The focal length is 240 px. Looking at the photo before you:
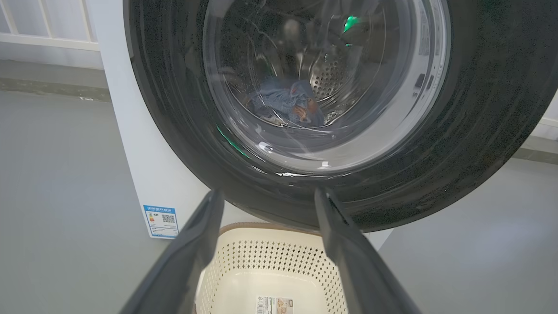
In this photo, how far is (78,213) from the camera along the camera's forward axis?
21.61 inches

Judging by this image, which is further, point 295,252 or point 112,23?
point 295,252

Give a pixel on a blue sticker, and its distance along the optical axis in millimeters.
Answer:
(161,221), 485 millimeters

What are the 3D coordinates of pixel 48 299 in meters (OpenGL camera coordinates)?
(-0.425, -0.265, -0.400)

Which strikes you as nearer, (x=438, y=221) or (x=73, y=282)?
(x=73, y=282)

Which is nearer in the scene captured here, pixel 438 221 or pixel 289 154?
pixel 289 154

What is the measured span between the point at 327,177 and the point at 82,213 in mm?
598

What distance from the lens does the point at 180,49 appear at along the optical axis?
0.284 metres

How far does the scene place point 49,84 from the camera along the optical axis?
90.9 cm

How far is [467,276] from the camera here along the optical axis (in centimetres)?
58.0

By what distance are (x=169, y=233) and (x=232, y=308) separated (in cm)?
20.6

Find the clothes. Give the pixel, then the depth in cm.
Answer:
(289, 99), 43.1 cm

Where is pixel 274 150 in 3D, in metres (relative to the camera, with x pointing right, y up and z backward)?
(-0.009, 0.012, -0.397)

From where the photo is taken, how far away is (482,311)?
51.0cm

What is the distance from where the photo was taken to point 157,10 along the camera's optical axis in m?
0.247

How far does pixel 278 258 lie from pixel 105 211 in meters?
0.444

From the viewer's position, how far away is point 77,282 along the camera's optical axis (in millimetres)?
434

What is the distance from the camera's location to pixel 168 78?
291mm

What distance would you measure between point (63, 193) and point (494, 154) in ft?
2.870
